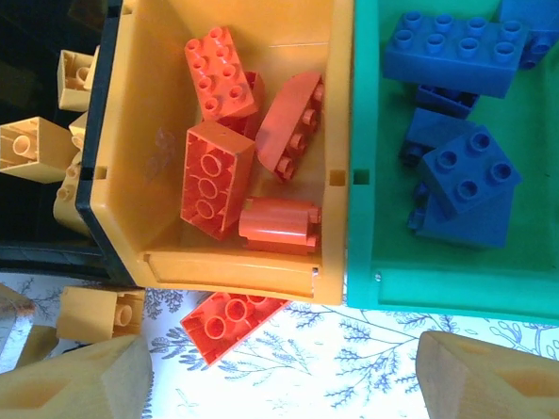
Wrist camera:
How far away does the orange-red brick at column 225, row 323 sit from the point where this was shot, in mm?
Roughly 212 mm.
is the surface at column 353, row 79 nearer to camera compared to the orange-yellow bin at column 154, row 88
(yes/no)
Yes.
what is distance between the orange-red brick at column 225, row 323 and the black bin at column 85, row 185
In mm, please.
Roughly 106 mm.
